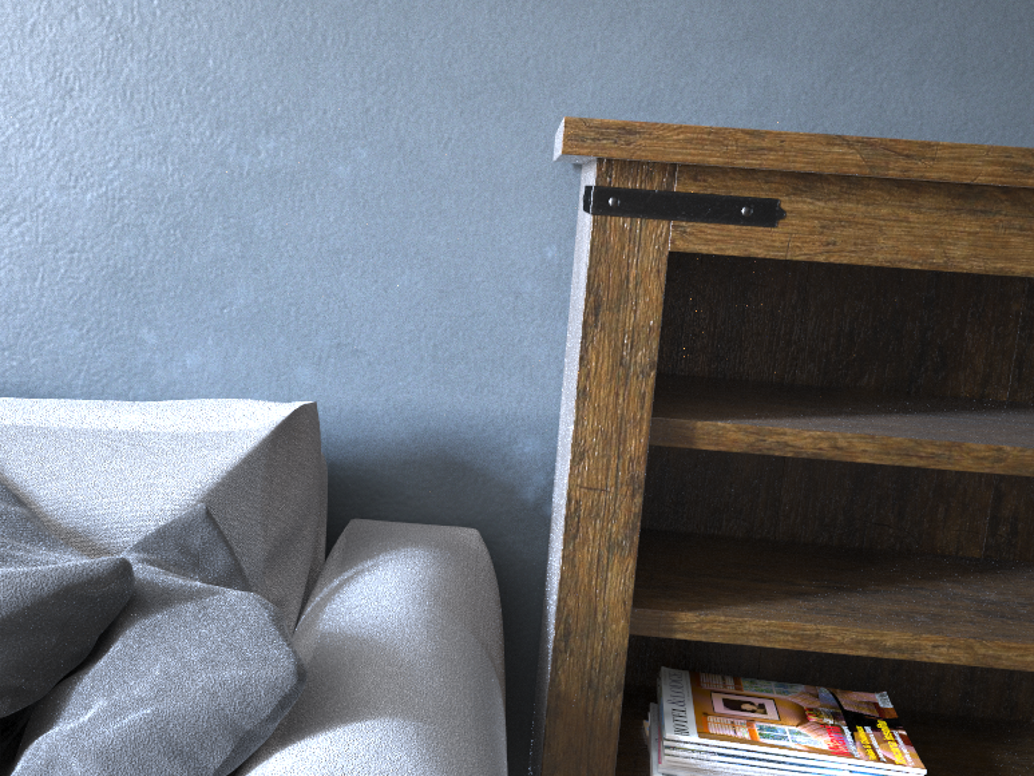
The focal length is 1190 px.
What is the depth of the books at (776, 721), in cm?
152.8
